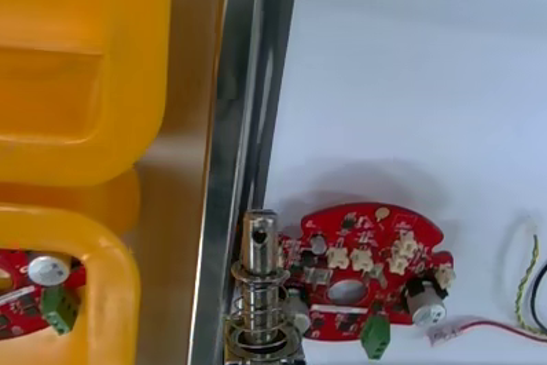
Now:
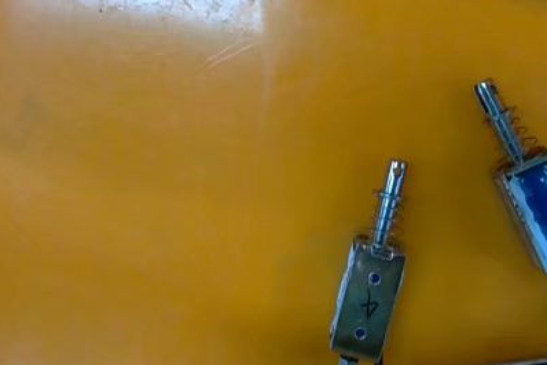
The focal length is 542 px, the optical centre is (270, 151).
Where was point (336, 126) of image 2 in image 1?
out of view
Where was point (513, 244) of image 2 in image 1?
out of view
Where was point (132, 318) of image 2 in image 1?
out of view
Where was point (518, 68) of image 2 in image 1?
out of view
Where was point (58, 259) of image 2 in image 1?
out of view
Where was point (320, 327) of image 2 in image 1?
out of view
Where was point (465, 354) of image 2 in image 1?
out of view
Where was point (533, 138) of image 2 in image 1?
out of view
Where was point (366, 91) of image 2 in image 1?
out of view
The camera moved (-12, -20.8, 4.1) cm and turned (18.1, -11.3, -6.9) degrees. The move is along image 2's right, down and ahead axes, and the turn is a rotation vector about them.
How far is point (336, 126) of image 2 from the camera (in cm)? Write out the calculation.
Same point in image 1: out of view, so can't triangulate
Depth ≈ 15.0 cm
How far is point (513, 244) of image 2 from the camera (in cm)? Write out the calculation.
Same point in image 1: out of view, so can't triangulate
Depth ≈ 14.9 cm
